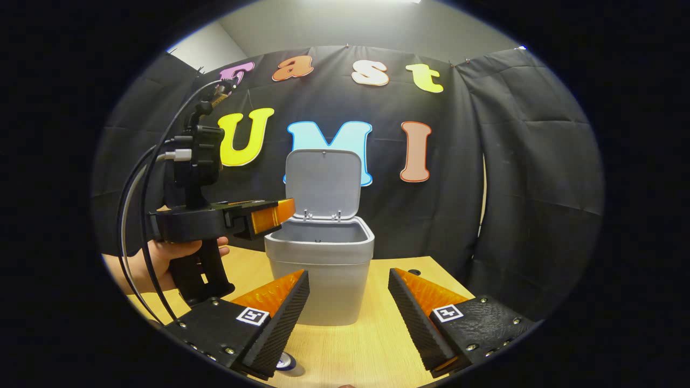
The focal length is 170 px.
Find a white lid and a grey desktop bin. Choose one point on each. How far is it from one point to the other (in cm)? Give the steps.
White lid: at (322, 170), depth ≈ 40.9 cm
Grey desktop bin: at (322, 244), depth ≈ 26.5 cm
Difference across the image ≈ 16.1 cm
Depth difference = 40.9 - 26.5 = 14.4 cm
Total distance = sqrt(difference across the image^2 + depth difference^2) = sqrt(16.1^2 + 14.4^2) = 21.6 cm
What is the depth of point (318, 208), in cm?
43.6
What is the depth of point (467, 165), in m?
0.66
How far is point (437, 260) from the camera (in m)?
0.75
